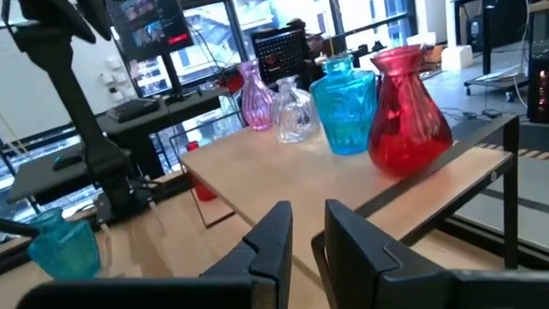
Were the teal-blue vase at pixel (343, 91) dragged directly toward the gripper, would it drift right or left in this view?
a. right b. left
b.
If the red vase at pixel (410, 136) slid a bit leftward in the camera's view, would the room between it and the gripper become larger or smaller?
a. smaller b. larger
a.
